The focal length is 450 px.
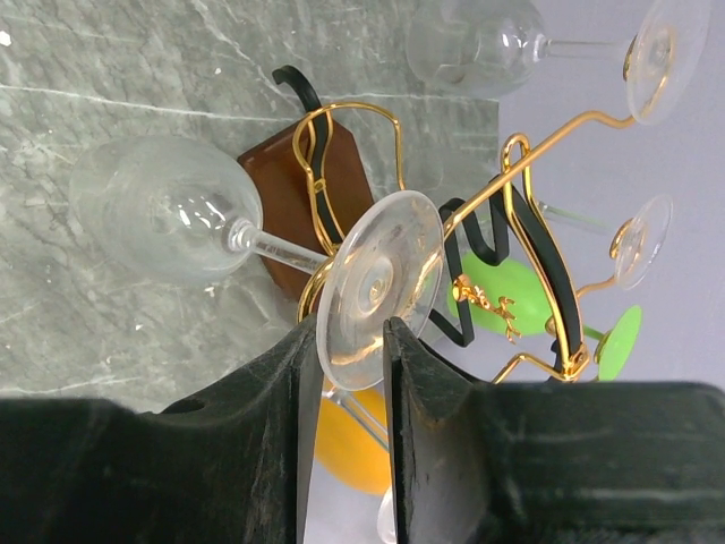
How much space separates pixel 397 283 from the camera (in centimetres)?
16.4

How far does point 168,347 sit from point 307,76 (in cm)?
27.7

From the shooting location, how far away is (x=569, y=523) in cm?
2.9

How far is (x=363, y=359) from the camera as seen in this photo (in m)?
0.161

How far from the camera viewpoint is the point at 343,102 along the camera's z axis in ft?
1.411

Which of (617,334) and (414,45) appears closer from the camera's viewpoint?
(617,334)

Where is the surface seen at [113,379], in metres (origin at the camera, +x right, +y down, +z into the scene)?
(-0.225, 0.097, 0.387)

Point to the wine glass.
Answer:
[182,221]

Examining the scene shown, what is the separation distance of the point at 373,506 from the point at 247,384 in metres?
0.522

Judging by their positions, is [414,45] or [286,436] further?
[414,45]

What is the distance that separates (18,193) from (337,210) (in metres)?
0.254

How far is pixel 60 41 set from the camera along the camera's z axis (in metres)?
0.282

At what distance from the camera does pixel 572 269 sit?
1.979 feet

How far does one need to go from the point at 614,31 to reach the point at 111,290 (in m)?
0.530

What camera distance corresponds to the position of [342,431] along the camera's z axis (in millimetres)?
360

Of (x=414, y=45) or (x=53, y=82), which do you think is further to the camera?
(x=414, y=45)

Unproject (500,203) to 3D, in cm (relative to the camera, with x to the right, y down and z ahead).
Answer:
(6.2, -3.1, 21.3)

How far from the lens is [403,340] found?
0.378ft
